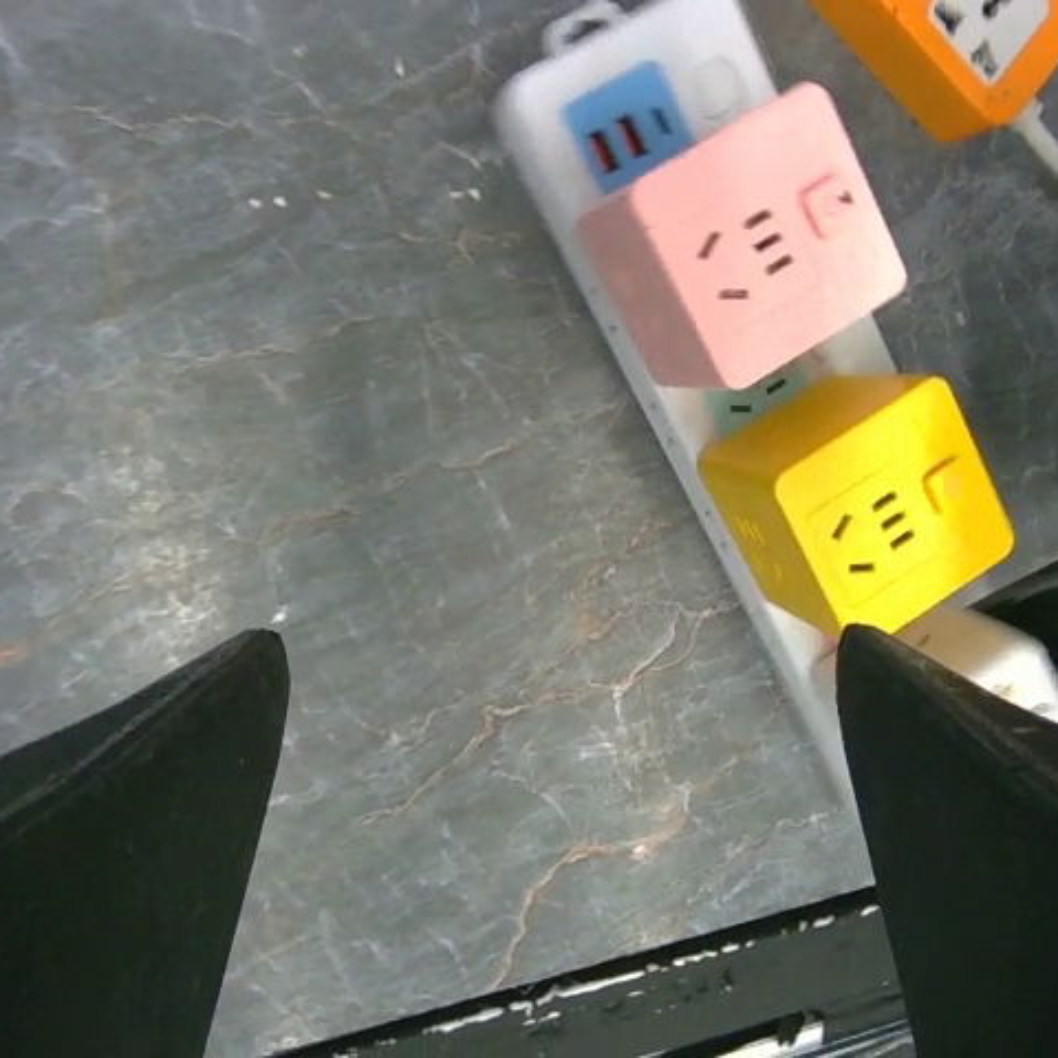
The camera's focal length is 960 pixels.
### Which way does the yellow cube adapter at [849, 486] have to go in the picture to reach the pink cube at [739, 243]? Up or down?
Up

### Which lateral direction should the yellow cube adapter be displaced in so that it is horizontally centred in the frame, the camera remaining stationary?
Left

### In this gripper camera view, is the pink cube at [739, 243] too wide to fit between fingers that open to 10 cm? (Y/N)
N

